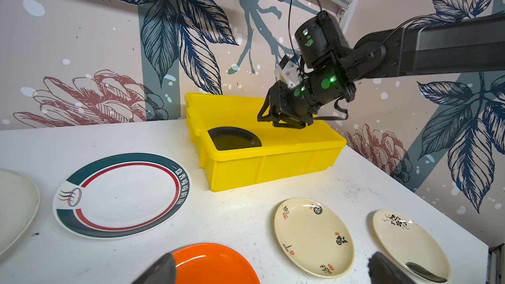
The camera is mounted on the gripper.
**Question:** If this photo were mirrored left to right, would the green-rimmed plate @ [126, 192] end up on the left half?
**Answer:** no

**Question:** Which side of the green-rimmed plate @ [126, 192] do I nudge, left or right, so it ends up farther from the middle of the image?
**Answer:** right

